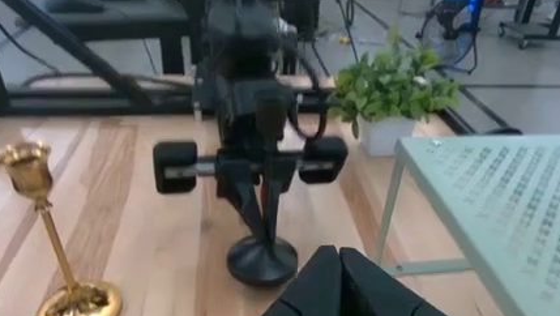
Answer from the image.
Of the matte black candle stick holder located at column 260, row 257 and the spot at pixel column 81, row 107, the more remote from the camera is the spot at pixel column 81, row 107.
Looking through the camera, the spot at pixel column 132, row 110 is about 71 cm away.
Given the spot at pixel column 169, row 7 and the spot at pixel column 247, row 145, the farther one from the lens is the spot at pixel column 169, row 7.
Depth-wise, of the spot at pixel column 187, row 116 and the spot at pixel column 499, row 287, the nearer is the spot at pixel column 499, row 287.
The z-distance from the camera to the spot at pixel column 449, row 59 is 359 cm.
